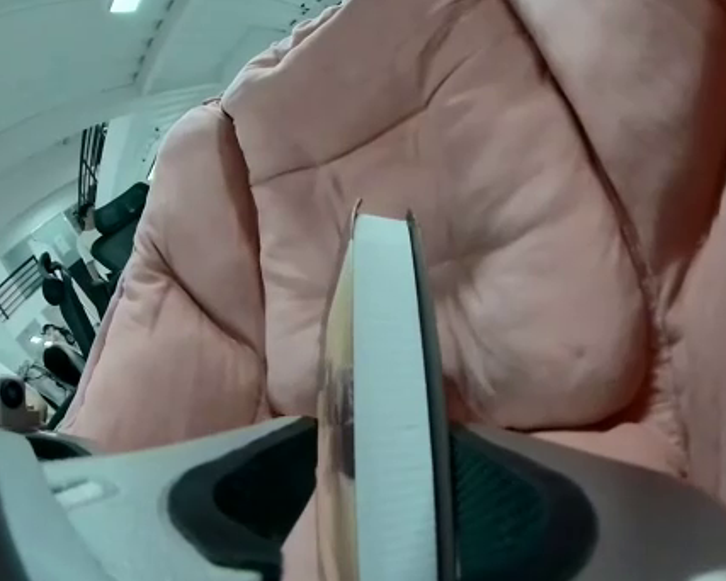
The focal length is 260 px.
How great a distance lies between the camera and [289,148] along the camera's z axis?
0.266 m

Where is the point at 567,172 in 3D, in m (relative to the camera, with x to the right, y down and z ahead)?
(0.128, -0.076, 0.126)

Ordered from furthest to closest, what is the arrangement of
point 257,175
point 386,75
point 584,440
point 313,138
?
1. point 257,175
2. point 313,138
3. point 386,75
4. point 584,440

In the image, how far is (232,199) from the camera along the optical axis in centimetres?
30.8

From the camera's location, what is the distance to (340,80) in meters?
0.208

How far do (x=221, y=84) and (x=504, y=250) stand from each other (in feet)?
15.293

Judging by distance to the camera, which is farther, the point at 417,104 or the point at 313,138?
the point at 313,138

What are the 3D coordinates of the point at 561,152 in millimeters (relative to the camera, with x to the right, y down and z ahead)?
(127, -90, 127)

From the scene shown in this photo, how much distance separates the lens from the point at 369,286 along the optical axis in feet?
0.321

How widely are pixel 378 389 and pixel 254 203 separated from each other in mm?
324

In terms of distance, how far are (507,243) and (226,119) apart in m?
0.407

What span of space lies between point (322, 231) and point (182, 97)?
4361mm

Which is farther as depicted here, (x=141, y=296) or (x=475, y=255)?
(x=141, y=296)

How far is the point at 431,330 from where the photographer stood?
0.090 meters

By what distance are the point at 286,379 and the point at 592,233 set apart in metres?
0.297

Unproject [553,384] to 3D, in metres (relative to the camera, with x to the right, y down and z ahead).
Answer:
(0.115, 0.057, 0.127)

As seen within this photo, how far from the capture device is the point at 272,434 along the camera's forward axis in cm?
7.6

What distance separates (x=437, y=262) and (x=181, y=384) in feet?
0.925

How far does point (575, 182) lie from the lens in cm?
12.4

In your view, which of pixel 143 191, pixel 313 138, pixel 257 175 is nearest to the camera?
pixel 313 138

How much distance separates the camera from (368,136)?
0.230 meters

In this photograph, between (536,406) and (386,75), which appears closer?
(536,406)

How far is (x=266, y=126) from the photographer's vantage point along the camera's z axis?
0.868 feet
